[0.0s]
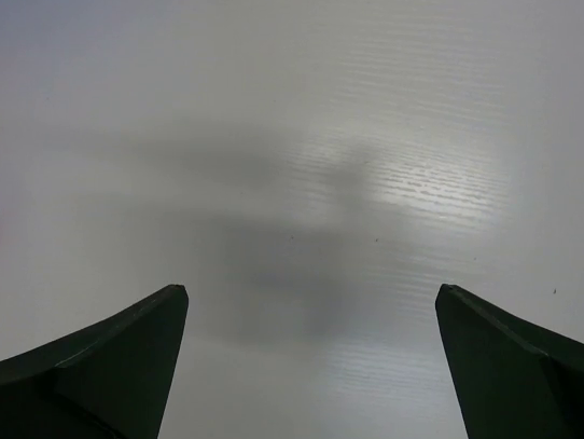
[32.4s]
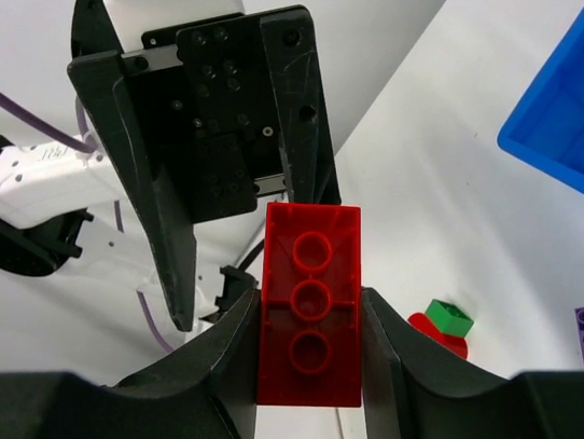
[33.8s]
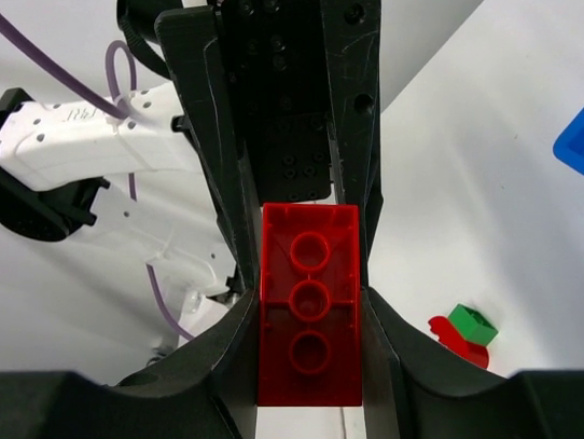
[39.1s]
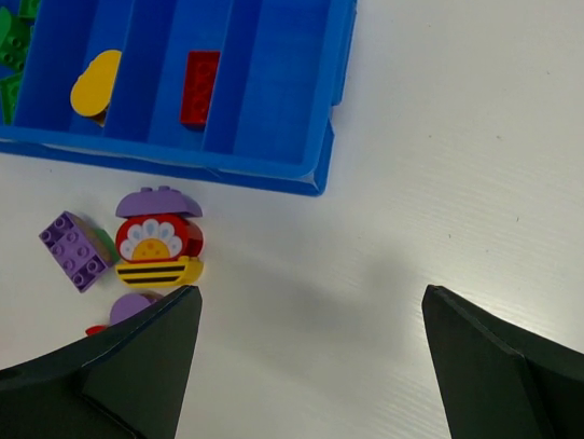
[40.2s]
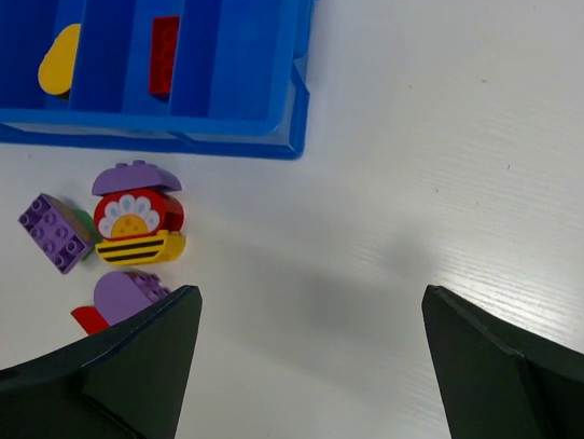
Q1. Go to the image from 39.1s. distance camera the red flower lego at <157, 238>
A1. 34.7 centimeters.

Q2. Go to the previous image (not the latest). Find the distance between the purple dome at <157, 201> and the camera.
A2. It's 35.3 centimeters away.

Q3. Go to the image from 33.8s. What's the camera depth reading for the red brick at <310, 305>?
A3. Its depth is about 13.2 centimeters.

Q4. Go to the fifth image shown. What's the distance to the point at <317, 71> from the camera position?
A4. I'd say 34.8 centimeters.

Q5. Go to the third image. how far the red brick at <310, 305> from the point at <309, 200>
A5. My estimate is 9.7 centimeters.

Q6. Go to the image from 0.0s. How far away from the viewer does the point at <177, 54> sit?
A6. The depth is 26.6 centimeters.

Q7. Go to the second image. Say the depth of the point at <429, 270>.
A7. Maybe 47.0 centimeters.

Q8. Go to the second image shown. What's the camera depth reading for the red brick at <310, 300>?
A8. Depth: 13.2 centimeters.

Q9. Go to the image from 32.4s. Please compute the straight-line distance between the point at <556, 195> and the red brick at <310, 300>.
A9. Just about 32.6 centimeters.

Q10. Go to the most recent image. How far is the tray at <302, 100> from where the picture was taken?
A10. The depth is 32.6 centimeters.

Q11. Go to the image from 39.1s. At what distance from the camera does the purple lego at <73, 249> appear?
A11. Around 35.4 centimeters.

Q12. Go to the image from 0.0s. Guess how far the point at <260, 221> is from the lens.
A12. Approximately 26.7 centimeters.

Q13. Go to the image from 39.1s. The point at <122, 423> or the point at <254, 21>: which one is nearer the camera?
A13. I'd say the point at <122, 423>.

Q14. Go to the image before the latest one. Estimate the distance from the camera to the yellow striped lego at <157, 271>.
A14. Maybe 34.4 centimeters.

